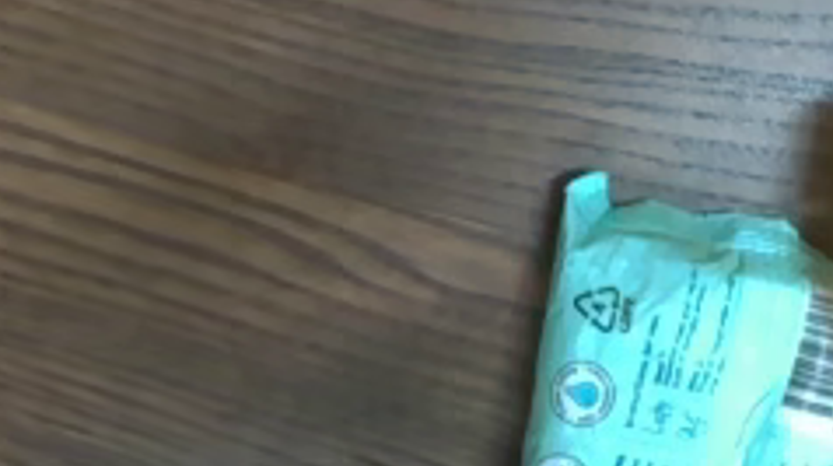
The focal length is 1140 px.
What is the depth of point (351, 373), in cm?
25.5
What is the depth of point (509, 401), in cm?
25.3
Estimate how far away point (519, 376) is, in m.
0.25
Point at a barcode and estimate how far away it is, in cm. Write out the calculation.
Location: (817, 390)
Edge pixels: (820, 289), (820, 415)
Span in the image = 415 - 289 = 126 px
Physical span: about 2.5 cm
Distance = focal length * physical span / span in the image = 1140 * 2.5 / 126 = 22.6 cm
